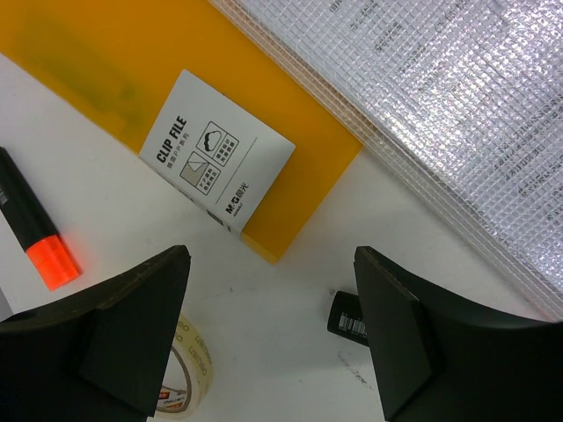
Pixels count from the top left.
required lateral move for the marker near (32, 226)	Left.
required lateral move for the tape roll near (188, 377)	Left.
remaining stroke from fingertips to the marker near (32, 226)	55mm.
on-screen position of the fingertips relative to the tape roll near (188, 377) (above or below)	Above.
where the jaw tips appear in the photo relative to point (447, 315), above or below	Above.
